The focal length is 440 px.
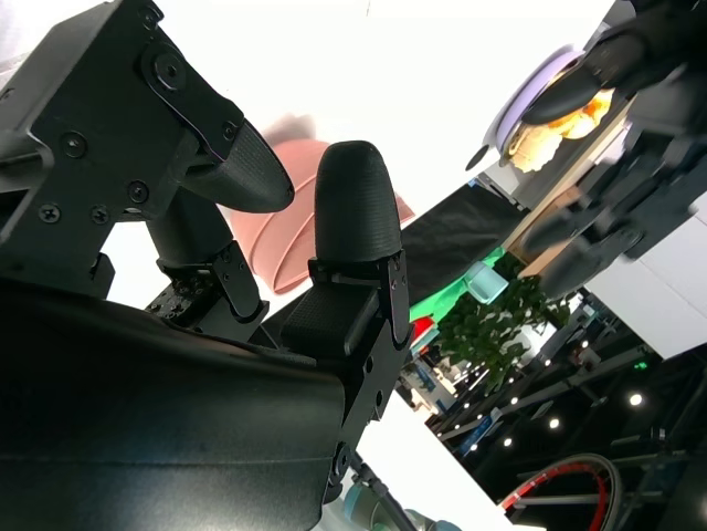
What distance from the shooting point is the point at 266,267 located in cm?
32.0

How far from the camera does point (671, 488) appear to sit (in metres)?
2.915

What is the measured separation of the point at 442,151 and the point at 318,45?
0.375 meters

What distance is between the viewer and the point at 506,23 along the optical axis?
470 mm

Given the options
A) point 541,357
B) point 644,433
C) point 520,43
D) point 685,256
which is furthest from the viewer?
point 541,357

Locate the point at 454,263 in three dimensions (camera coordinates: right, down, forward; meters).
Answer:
(0.228, -0.011, 1.018)

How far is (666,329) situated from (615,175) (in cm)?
273.1

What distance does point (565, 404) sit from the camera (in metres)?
4.740

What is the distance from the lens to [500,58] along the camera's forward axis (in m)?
0.530

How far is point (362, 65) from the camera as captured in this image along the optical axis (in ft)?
1.116

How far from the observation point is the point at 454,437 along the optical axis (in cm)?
517.3

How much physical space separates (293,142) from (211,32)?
120 mm

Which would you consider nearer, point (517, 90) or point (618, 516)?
point (517, 90)

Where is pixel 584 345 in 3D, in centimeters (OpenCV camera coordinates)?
(251.6, 84.9, 477.2)

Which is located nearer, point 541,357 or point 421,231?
point 421,231

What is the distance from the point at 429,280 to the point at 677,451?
325.6 cm

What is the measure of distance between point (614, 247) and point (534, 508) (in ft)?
14.990

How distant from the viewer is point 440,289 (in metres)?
0.990

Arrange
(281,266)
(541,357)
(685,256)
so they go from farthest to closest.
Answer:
1. (541,357)
2. (685,256)
3. (281,266)

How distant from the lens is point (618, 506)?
3079 mm

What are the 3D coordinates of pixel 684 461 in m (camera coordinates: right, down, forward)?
(2.285, 1.347, 3.002)

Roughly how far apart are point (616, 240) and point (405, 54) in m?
0.237

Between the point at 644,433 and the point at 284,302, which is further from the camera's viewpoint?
the point at 644,433
